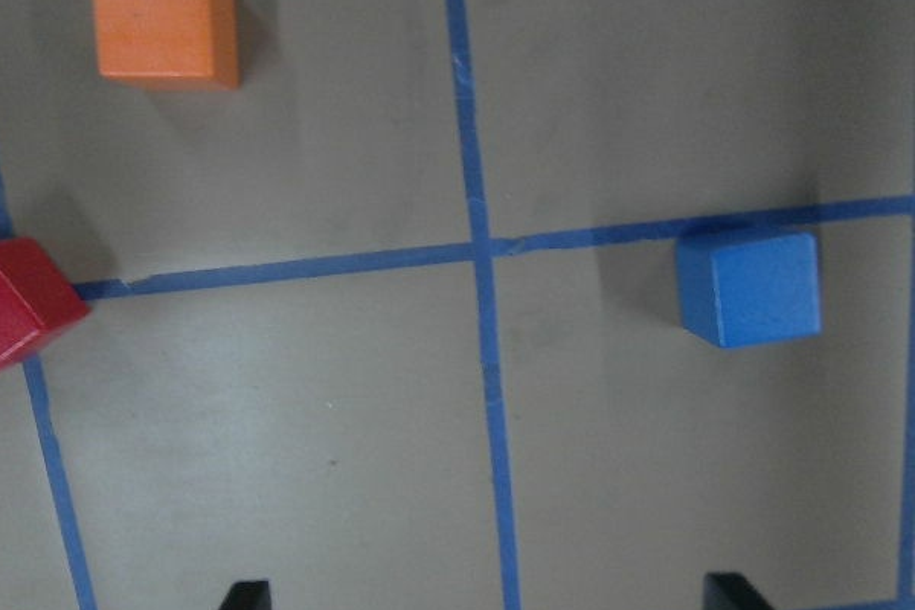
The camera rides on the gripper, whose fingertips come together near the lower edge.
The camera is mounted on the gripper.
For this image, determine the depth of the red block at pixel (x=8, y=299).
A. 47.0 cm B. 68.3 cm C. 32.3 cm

C.

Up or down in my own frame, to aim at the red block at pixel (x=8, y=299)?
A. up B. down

A.

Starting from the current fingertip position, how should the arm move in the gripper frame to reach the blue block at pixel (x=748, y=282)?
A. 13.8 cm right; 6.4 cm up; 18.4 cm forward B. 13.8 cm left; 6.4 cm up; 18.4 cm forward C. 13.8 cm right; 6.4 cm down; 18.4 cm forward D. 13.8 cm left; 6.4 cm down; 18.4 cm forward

A.

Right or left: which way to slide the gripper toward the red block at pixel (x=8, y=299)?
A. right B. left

B.

